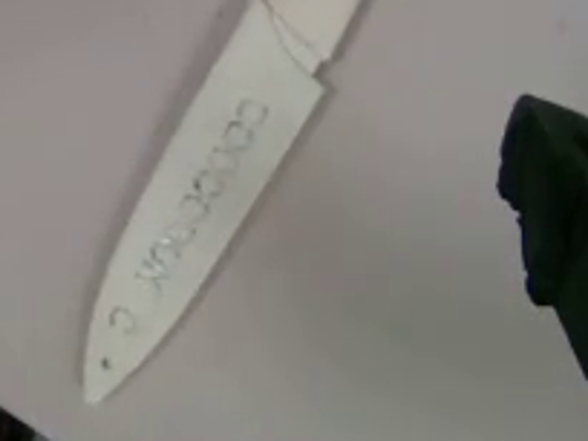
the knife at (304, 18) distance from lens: 22.2 centimetres
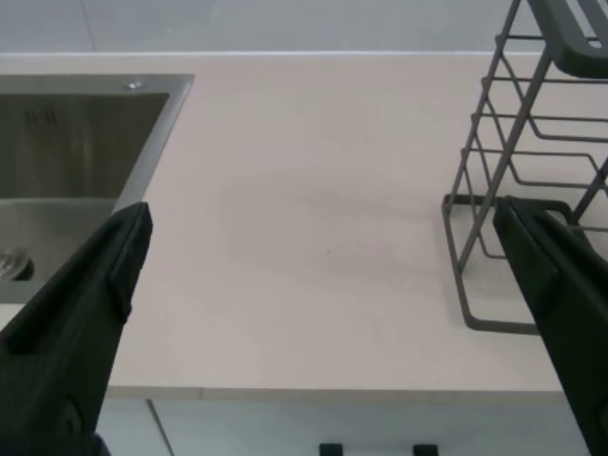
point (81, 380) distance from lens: 8.4 centimetres
